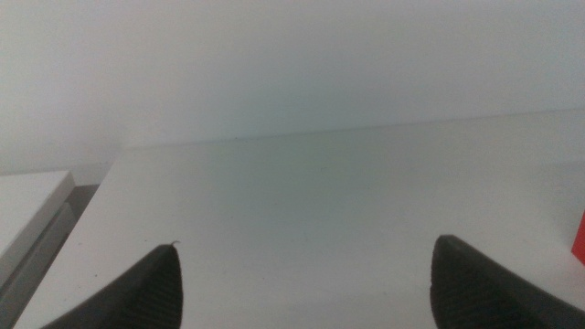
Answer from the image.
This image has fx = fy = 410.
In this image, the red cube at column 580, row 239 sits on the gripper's right.
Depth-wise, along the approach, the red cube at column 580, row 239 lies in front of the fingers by 0.216 metres.
